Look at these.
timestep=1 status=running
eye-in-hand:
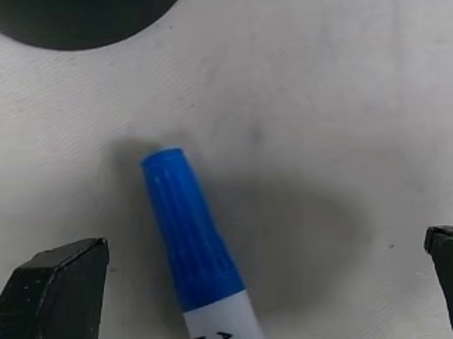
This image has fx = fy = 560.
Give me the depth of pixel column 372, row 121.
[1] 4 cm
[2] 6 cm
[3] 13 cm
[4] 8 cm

[3] 13 cm

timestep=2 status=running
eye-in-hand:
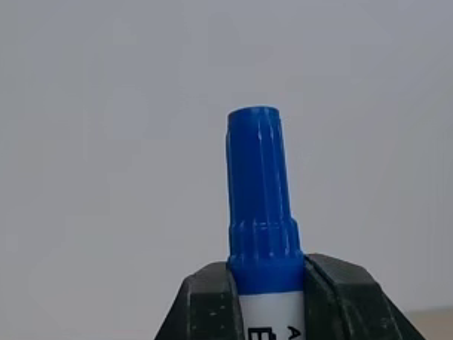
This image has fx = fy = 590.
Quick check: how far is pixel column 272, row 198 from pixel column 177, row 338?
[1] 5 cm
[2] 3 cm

[2] 3 cm

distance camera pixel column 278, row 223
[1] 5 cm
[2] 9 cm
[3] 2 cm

[2] 9 cm

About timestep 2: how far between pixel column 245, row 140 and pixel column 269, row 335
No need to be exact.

3 cm

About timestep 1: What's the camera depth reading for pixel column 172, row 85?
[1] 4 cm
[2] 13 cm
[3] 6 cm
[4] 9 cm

[2] 13 cm

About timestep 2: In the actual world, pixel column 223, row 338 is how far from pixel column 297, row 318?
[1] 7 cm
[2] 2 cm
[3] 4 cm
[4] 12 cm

[2] 2 cm

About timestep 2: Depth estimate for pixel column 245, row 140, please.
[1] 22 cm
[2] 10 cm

[2] 10 cm

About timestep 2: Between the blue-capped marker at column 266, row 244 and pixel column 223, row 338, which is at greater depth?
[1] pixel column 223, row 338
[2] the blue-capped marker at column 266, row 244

[2] the blue-capped marker at column 266, row 244

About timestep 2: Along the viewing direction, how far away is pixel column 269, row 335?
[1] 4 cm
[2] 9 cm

[2] 9 cm

